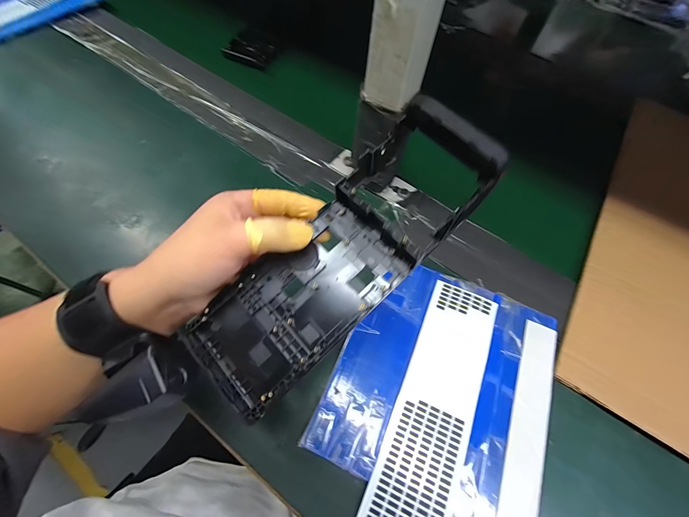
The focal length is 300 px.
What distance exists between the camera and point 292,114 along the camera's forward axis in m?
0.740

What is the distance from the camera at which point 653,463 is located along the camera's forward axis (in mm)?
260

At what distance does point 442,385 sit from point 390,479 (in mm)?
88

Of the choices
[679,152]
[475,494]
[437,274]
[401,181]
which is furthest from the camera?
[679,152]

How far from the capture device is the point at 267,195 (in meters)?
0.214

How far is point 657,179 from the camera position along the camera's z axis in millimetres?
574

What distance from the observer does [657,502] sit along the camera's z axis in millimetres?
249

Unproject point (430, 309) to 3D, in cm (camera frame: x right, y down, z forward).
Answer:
(8.8, 5.3, 30.5)

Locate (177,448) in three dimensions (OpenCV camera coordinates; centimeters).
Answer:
(-23.6, 26.9, 42.0)

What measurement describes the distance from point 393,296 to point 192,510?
0.292 meters

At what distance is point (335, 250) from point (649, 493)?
1.105ft

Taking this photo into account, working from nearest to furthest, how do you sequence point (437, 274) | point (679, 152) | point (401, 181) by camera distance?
point (437, 274), point (401, 181), point (679, 152)

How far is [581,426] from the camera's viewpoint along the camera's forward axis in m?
0.268

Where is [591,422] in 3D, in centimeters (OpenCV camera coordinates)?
(22.5, 15.0, 27.1)

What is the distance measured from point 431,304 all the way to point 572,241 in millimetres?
249

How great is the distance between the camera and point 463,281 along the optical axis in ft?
1.070

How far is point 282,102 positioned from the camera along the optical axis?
713 millimetres

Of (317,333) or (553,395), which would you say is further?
(553,395)

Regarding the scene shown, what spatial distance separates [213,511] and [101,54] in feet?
2.239

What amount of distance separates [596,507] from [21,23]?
1047 millimetres

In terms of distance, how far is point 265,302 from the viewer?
197 millimetres

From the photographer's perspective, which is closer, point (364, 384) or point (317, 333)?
point (317, 333)

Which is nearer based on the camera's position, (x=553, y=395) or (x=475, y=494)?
(x=475, y=494)
